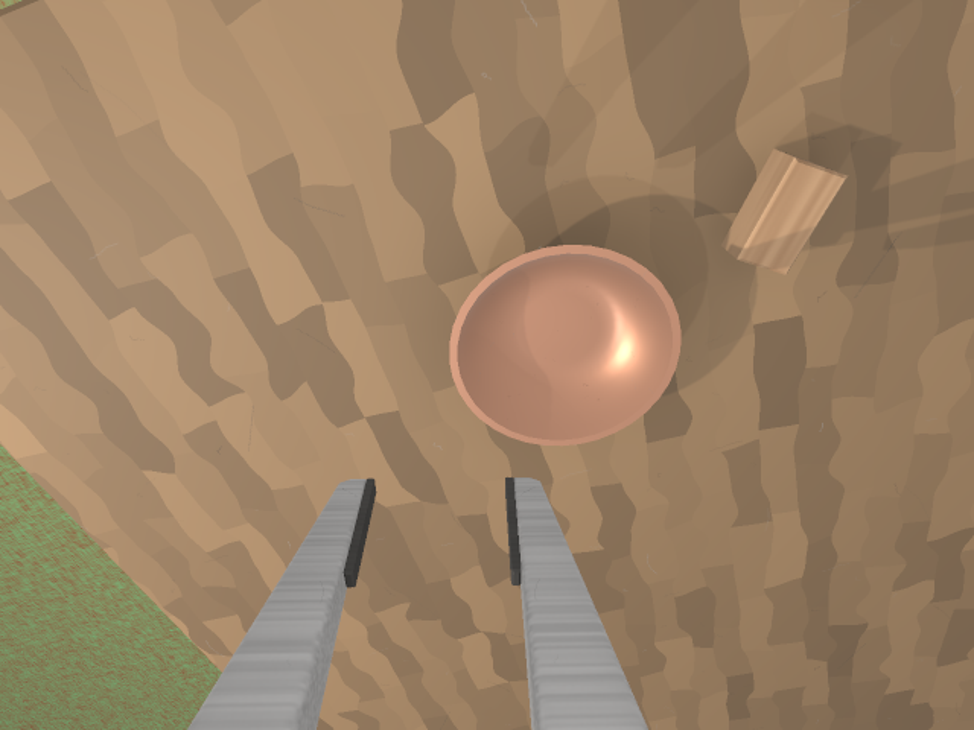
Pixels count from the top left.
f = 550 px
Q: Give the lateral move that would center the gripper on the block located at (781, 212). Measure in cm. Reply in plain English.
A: My estimate is 11.1 cm to the right.
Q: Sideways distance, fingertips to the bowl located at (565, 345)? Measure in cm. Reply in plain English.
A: It's 4.6 cm to the right.
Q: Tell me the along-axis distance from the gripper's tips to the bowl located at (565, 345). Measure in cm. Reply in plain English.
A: Close to 8.8 cm.
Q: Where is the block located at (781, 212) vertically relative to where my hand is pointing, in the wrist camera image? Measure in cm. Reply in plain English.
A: Nudge it 5.1 cm up.
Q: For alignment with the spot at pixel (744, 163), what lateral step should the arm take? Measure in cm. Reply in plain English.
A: For the spot at pixel (744, 163): 10.3 cm to the right.
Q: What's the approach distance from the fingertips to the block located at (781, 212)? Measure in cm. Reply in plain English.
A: 7.3 cm or so.
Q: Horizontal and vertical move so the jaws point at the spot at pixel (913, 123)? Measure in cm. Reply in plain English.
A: 15.7 cm to the right and 7.6 cm up in the gripper frame.
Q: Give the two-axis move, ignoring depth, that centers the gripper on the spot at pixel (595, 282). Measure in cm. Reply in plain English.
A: 5.5 cm to the right and 2.2 cm up.
